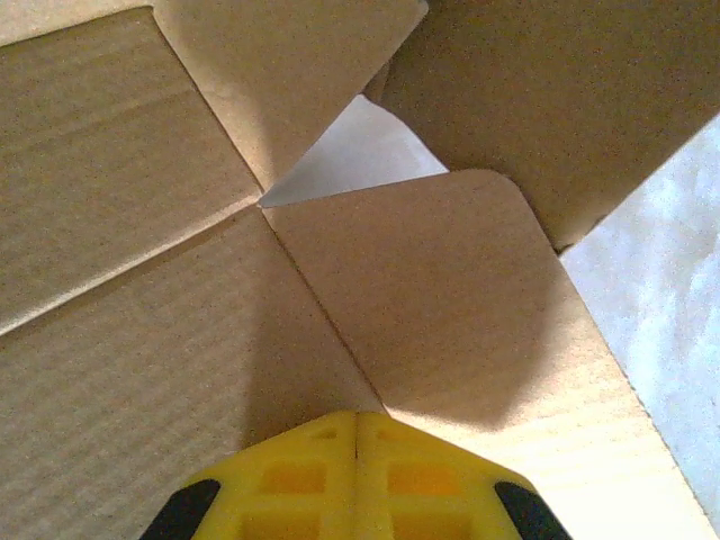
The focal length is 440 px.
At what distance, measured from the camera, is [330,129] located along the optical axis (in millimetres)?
107

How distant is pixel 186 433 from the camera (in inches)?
3.09

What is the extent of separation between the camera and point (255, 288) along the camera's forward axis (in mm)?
83

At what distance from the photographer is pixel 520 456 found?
8.6cm

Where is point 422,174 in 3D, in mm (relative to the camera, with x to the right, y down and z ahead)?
(18, -25, 114)

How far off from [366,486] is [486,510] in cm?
1.6

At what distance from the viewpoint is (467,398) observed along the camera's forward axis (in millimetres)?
86

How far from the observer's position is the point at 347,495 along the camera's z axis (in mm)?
60

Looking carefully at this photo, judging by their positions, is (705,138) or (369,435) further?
(705,138)

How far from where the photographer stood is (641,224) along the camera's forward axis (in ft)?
0.46

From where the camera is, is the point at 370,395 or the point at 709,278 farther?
the point at 709,278

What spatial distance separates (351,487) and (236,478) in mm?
17

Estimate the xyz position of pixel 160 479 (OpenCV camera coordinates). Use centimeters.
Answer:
(-3.4, 3.6, 7.7)

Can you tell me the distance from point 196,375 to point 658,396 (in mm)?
133

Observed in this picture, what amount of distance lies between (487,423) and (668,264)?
10.1 centimetres

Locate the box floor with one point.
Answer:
(146, 338)

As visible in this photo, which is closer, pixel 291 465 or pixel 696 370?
pixel 291 465

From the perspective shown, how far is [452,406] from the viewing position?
0.284ft
